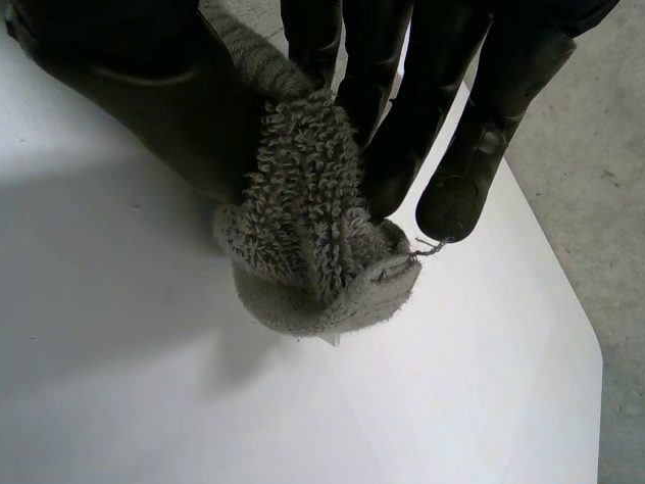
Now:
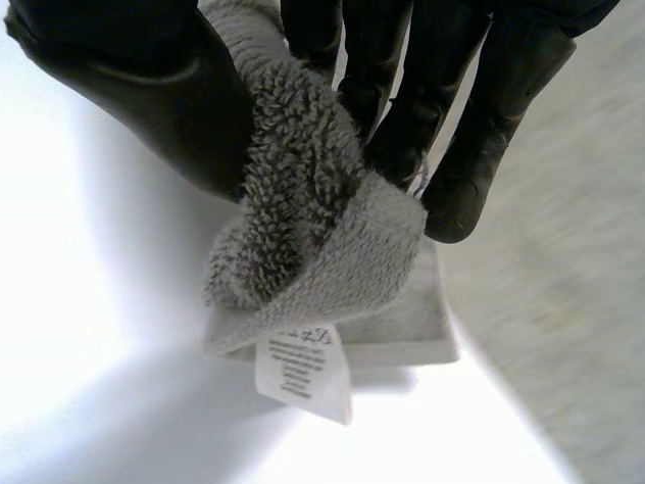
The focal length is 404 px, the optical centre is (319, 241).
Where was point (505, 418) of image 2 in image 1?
[550, 262]
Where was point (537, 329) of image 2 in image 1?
[605, 183]
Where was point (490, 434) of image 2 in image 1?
[539, 267]
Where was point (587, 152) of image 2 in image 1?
out of view
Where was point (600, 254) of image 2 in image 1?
out of view
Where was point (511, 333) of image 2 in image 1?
[576, 185]
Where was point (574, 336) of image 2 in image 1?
[643, 193]
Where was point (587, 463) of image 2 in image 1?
[613, 311]
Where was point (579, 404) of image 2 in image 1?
[624, 259]
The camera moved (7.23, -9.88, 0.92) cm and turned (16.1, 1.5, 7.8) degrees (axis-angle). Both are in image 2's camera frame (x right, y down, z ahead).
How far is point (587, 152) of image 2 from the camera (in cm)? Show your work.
Same point in image 1: out of view, so can't triangulate
Depth ≈ 51.3 cm
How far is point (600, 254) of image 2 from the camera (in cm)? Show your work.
Same point in image 1: out of view, so can't triangulate
Depth ≈ 51.6 cm
